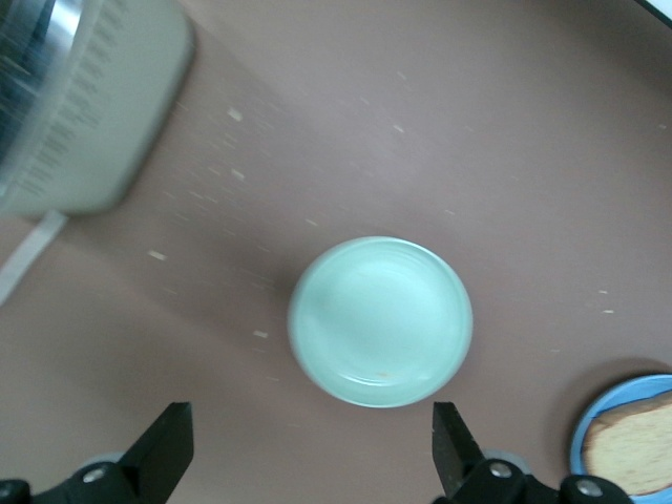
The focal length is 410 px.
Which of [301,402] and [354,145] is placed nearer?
[354,145]

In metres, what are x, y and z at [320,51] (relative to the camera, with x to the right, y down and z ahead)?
(-0.020, -0.221, 0.438)

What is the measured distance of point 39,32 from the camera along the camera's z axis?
0.877 ft

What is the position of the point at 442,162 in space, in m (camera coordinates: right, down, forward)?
(0.115, -0.105, 0.452)

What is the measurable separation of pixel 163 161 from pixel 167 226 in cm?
7.3

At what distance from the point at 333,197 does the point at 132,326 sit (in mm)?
284

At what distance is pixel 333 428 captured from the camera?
498mm

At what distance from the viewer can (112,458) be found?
50.8 centimetres

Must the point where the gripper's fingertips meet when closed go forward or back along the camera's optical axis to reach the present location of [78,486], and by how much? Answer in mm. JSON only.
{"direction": "back", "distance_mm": 66}

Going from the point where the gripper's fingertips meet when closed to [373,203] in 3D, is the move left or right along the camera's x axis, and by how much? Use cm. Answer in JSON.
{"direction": "right", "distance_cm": 4.9}

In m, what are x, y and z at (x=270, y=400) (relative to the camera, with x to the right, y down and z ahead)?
(-0.084, 0.175, 0.494)

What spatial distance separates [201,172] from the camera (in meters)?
0.457

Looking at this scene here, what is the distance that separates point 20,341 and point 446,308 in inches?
20.10

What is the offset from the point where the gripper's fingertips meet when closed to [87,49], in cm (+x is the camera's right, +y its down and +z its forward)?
(-17.8, -21.7, 13.7)

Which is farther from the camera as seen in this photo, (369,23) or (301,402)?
(301,402)

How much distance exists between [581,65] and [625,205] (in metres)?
0.162

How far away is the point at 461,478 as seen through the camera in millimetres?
113

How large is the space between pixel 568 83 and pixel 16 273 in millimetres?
664

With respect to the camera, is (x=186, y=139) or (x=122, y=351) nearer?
(x=186, y=139)

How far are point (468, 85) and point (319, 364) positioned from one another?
355 mm

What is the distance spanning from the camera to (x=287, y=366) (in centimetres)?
48.8

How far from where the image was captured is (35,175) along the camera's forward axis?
32.6 centimetres

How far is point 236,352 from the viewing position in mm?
486

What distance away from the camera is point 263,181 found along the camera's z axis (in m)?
0.458

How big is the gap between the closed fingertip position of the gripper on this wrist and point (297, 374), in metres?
0.336
